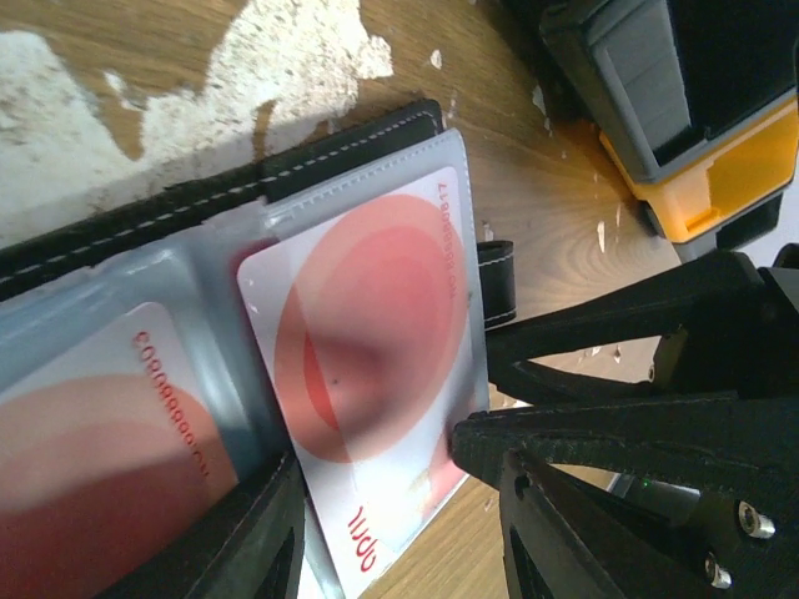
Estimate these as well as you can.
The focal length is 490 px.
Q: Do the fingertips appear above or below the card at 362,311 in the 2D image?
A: The fingertips appear below the card at 362,311 in the 2D image.
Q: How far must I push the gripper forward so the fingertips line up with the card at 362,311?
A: In the pointing direction, the distance still to close between the jaws and the card at 362,311 is 1.1 centimeters.
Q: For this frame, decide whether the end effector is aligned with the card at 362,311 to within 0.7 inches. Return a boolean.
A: false
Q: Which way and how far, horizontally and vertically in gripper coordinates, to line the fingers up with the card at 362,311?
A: The sideways and vertical offset from the gripper's axis to the card at 362,311 is 0.7 centimeters left and 3.1 centimeters up.
